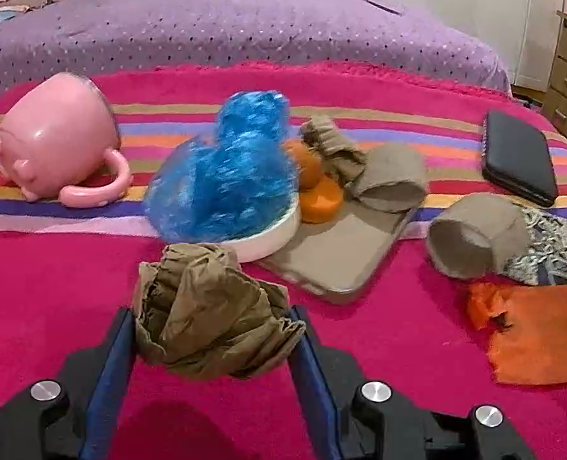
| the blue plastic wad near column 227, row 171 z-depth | 182 millimetres |
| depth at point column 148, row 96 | 356 millimetres |
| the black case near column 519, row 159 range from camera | 325 millimetres |
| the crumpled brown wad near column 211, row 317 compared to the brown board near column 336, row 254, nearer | the crumpled brown wad |
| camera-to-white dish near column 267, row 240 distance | 198 millimetres |
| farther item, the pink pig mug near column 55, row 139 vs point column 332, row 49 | point column 332, row 49 |
